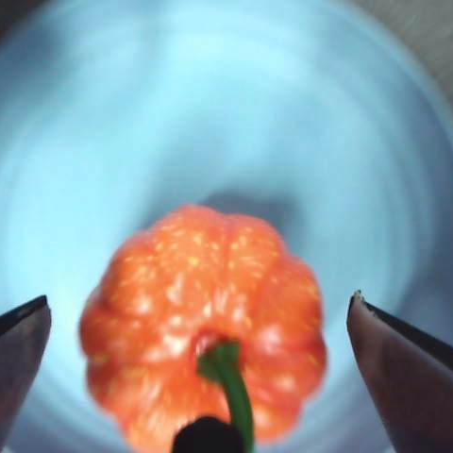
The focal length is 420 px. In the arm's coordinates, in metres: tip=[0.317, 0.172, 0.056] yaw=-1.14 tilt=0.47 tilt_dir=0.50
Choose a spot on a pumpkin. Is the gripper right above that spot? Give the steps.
Pumpkin: at (202, 321)
Going straight down, the gripper lands at: (200, 307)
Gap right in the image ≈ 0.001 m
Gap up in the image ≈ -0.002 m
Image right, in the arm's axes = (cos(yaw), sin(yaw)) = (cos(-1.14), sin(-1.14)) = (0.418, -0.909)
Image up, in the arm's axes = (-sin(yaw), cos(yaw)) = (0.909, 0.418)
Move = gap right · image right + gap up · image up = 0.001 · (0.418, -0.909) + (-0.002) · (0.909, 0.418) = (-0.001, -0.002) m
Target = tip + move = (0.317, 0.172) + (-0.001, -0.002) = (0.316, 0.170) m
Distance to move = √((-0.001)² + (-0.002)²) = 0.002 m
Lined up (within 0.02 m)? 0.002 < 0.02, so yes
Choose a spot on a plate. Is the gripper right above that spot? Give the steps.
Plate: at (176, 122)
Going straight down, the gripper lands at: (200, 307)
Gap right in the image ≈ -0.012 m
Gap up in the image ≈ 0.073 m
Image right, in the arm's axes = (cos(yaw), sin(yaw)) = (cos(-1.14), sin(-1.14)) = (0.418, -0.909)
Image up, in the arm's axes = (-sin(yaw), cos(yaw)) = (0.909, 0.418)
Move = gap right · image right + gap up · image up = -0.012 · (0.418, -0.909) + 0.073 · (0.909, 0.418) = (0.061, 0.041) m
Target = tip + move = (0.317, 0.172) + (0.061, 0.041) = (0.378, 0.213) m
Distance to move = √(0.061² + 0.041²) = 0.073 m
Lined up (within 0.02 m)? 0.073 ≥ 0.02, so no
